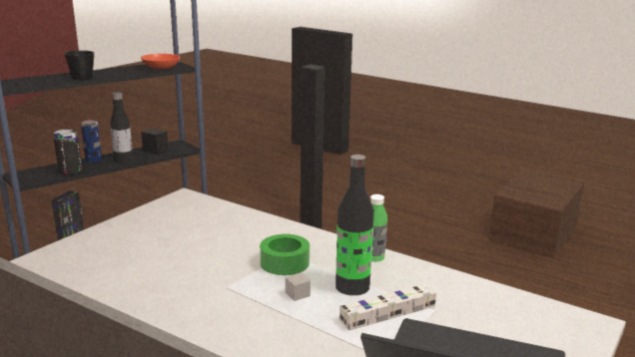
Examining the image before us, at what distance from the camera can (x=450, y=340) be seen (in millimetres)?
1224

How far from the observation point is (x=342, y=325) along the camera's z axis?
1290 mm

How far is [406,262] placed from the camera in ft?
5.050

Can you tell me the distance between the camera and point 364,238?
4.430 feet

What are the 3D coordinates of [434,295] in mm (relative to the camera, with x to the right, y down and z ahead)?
(244, 244, 1344)

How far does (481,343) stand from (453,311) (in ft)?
0.443

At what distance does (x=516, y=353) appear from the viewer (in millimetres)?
1187

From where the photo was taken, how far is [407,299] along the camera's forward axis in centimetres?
131.7

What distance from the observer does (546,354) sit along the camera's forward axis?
118.5 cm

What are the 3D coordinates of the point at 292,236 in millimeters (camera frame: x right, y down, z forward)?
(-59, 139, 1547)

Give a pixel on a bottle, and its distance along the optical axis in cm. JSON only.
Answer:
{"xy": [378, 228], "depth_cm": 151.0}

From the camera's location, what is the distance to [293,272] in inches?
58.04

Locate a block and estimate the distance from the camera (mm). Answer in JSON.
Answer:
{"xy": [298, 286], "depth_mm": 1363}

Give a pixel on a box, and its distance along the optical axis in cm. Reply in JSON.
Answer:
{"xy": [386, 306], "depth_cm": 129.5}
